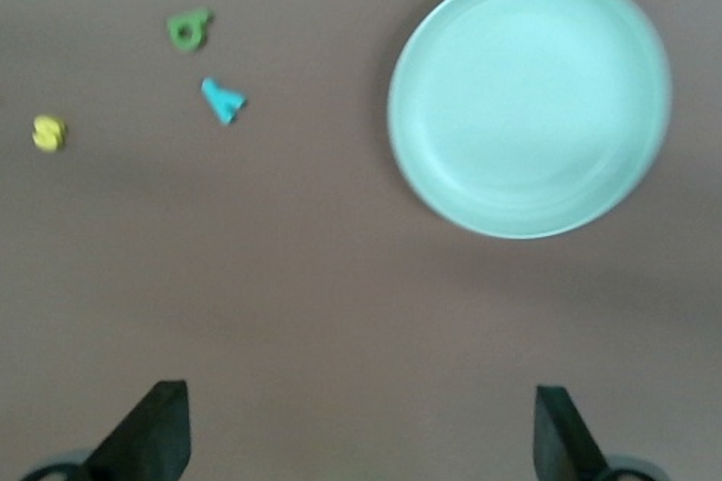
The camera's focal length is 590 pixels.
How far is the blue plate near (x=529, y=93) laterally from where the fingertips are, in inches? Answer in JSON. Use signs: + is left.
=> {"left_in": -4.1}
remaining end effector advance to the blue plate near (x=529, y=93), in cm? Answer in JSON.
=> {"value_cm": 28.7}
